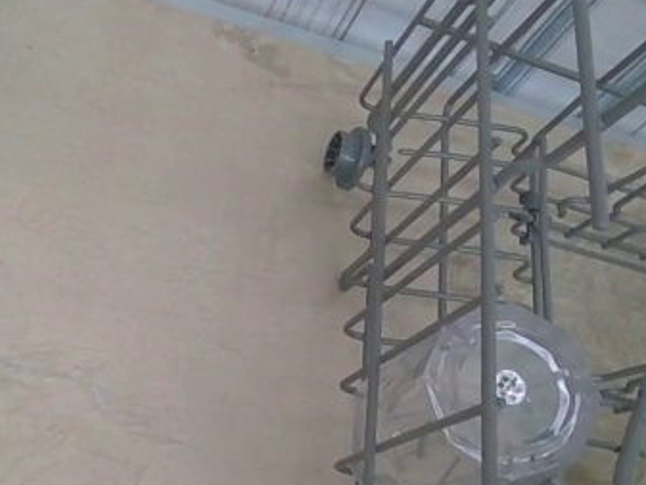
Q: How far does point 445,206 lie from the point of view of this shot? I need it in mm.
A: Looks like 477 mm.
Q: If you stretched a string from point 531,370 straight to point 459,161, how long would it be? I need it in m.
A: My estimate is 0.240 m.
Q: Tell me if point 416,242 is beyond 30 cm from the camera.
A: Yes.
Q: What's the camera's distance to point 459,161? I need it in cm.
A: Roughly 50.7 cm.
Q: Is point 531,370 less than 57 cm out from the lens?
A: Yes.
